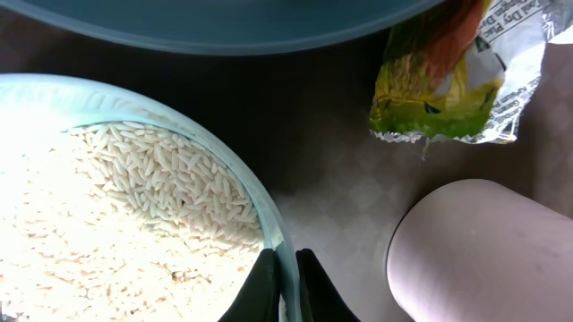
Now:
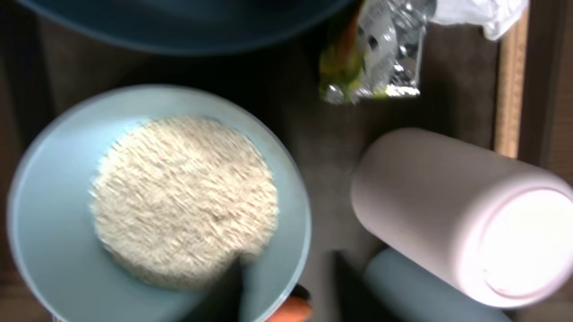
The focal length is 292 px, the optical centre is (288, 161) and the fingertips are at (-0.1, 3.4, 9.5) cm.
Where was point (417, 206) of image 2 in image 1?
out of view
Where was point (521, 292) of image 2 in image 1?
out of view
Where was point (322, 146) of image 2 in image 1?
[359, 192]
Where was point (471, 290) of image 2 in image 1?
out of view
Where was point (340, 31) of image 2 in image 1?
[430, 37]
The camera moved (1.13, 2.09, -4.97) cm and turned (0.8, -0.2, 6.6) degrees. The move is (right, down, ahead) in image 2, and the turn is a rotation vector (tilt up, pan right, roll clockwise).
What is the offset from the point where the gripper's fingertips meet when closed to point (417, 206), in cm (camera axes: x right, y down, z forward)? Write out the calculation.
In image 1: out of view, so can't triangulate
Depth by eye ~ 12.7 cm
Right of the camera = (x - centre x) * depth / focal length = (417 - 288) * 12.7 / 292 = 5.6 cm
Down from the camera = (y - centre y) * depth / focal length = (206 - 161) * 12.7 / 292 = 2.0 cm
Offset = (right, down, depth) - fingertips = (5.6, 2.0, 12.7) - (-0.1, 3.4, 9.5) = (5.7, -1.4, 3.2) cm
Is that point where the fingertips would close? no
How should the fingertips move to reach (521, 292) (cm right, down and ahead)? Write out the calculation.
In image 1: out of view, so can't triangulate
Depth by eye ~ 11.2 cm
Right of the camera ~ 9.1 cm
Down from the camera ~ 5.1 cm
Offset = (right, down, depth) - fingertips = (9.1, 5.1, 11.2) - (-0.1, 3.4, 9.5) = (9.2, 1.7, 1.7) cm
Is that point where the fingertips would close? no
